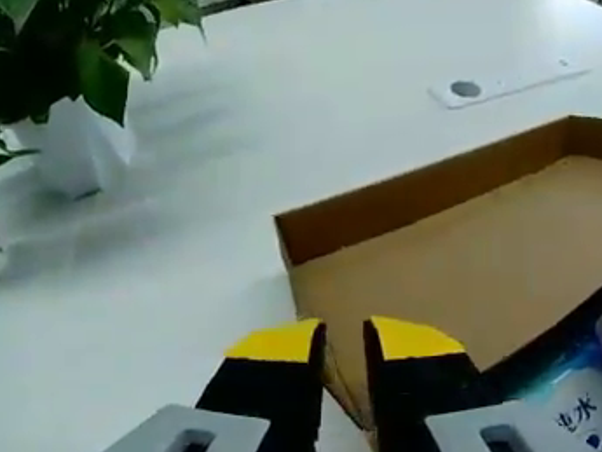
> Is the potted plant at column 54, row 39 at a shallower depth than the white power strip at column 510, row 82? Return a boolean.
True
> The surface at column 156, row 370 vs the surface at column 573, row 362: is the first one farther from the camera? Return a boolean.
True
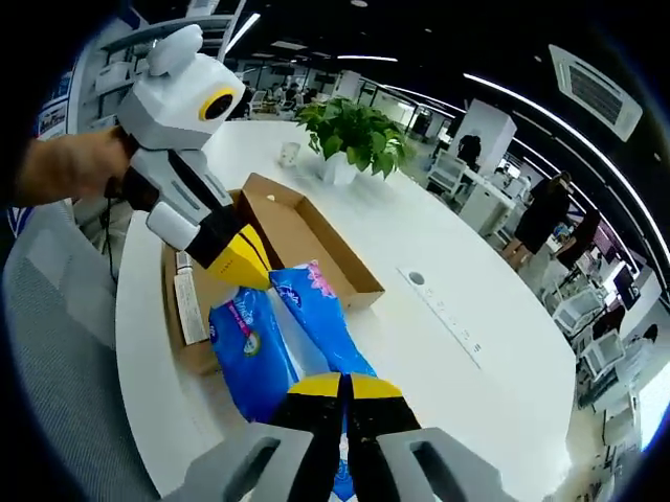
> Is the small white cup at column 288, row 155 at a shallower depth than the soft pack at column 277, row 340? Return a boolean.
False
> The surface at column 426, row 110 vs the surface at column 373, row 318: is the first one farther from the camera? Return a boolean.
True
